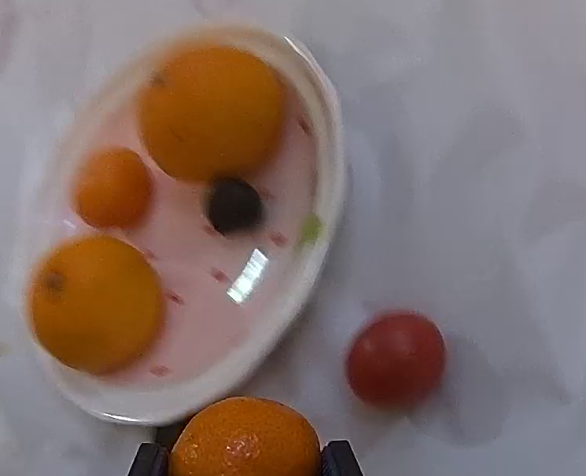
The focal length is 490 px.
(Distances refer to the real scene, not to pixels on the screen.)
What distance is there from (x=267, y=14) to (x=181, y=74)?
0.250 ft

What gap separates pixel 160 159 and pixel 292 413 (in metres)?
0.131

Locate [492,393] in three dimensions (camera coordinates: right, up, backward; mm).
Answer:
(61, -44, -133)

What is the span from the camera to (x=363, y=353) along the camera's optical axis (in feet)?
0.475

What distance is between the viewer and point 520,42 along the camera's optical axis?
155mm

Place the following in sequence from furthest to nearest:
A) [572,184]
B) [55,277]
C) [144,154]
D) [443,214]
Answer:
[144,154], [55,277], [443,214], [572,184]

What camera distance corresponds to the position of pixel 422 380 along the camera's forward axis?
13.5cm

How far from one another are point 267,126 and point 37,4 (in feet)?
1.221

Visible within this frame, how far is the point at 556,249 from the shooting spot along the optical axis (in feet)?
0.441

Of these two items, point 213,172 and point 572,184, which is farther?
point 213,172

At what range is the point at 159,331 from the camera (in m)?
0.218

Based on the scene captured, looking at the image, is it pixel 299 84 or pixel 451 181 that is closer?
pixel 451 181

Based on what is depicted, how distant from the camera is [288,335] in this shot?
0.594 feet

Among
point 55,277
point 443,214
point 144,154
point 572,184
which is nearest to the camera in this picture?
point 572,184

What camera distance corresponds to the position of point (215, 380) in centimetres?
17.1

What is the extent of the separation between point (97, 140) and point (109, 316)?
0.415 ft

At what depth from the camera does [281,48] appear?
204mm

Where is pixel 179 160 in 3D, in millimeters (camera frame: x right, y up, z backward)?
(-46, 33, -196)

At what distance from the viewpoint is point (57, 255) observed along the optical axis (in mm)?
197

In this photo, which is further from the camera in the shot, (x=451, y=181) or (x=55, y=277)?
(x=55, y=277)

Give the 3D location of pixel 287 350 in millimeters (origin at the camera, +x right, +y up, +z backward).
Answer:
(-2, -42, -180)

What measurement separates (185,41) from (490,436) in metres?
0.229
